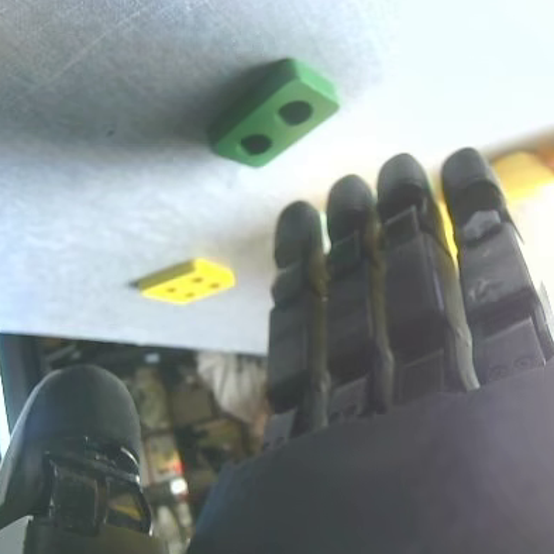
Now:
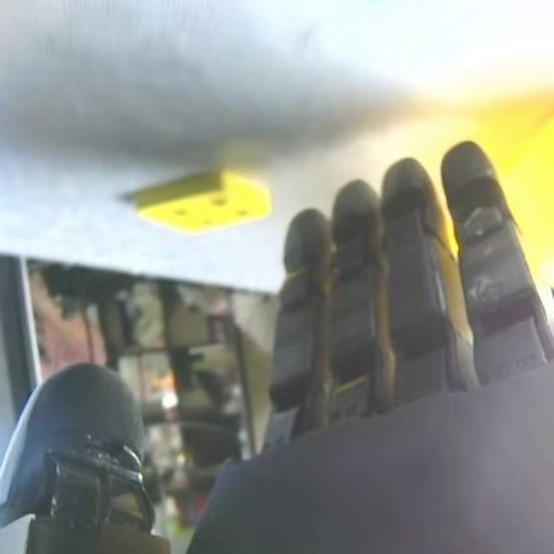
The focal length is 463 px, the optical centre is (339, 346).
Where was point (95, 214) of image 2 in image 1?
[110, 298]
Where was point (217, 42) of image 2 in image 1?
[183, 190]
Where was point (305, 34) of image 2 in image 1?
[233, 180]
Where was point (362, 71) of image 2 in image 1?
[273, 192]
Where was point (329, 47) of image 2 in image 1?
[248, 183]
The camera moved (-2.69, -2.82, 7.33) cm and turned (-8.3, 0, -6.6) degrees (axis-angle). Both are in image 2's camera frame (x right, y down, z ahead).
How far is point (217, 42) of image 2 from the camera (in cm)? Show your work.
Same point in image 1: (183, 190)
Lens distortion: small
With the camera's turn undone = (183, 190) rotated by (8.3, 0, 6.6) degrees = (197, 92)
Disparity in y = 92 - 42 = 50 px
Pixels from centre = 92 - 346 = -254 px
Depth = (focal length × move down - pixels from centre × move ahead) / disparity = (463 × (-2.82) - (-254) × 7.33) / 50 = (-1305.66 - (-1861.82)) / 50 = 556.16 / 50 = 11.1 cm
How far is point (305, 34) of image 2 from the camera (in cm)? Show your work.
Same point in image 1: (233, 180)
Lens distortion: small
With the camera's turn undone = (233, 180) rotated by (8.3, 0, 6.6) degrees = (251, 87)
Disparity in x = 251 - 305 = -54 px
Pixels from centre = 251 - 339 = -88 px
Depth = (focal length × move right - pixels from centre × move ahead) / disparity = (463 × (-2.69) - (-88) × 7.33) / (-54) = (-1245.47 - (-645.04)) / (-54) = -600.43 / (-54) = 11.1 cm
